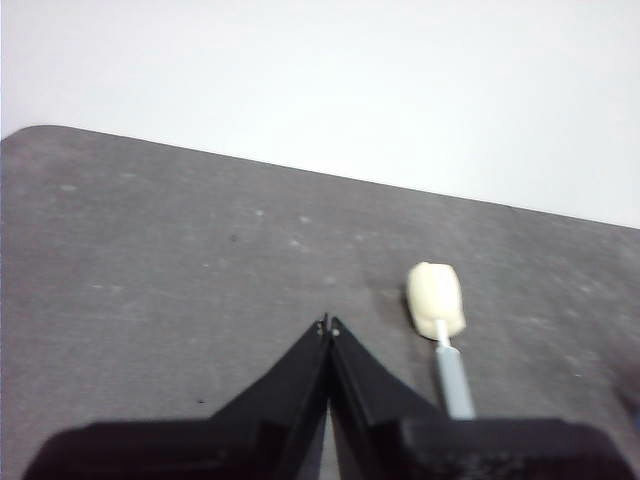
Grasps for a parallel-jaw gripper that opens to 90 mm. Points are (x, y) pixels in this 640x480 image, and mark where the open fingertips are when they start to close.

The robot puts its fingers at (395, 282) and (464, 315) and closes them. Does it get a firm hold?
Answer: Yes

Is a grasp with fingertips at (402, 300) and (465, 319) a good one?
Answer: Yes

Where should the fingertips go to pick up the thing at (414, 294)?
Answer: [[401, 320], [475, 325]]

